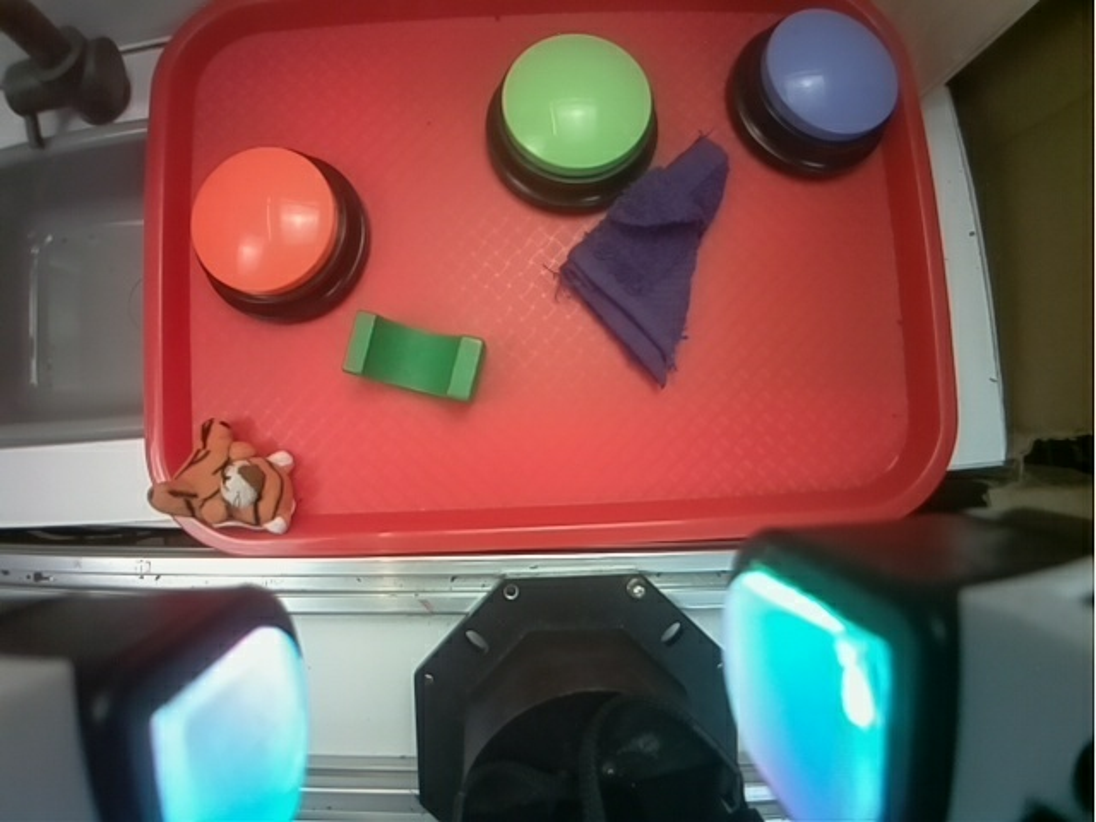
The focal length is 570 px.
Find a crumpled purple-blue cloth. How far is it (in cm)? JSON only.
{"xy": [660, 259], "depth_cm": 27.8}
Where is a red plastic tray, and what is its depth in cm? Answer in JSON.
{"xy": [822, 428], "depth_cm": 29.0}
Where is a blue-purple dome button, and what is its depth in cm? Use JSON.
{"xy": [826, 79], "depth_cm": 26.6}
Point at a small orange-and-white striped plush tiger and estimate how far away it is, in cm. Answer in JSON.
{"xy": [226, 482], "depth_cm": 25.9}
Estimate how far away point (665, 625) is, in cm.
26.6
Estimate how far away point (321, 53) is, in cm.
29.5
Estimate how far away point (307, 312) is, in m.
0.28
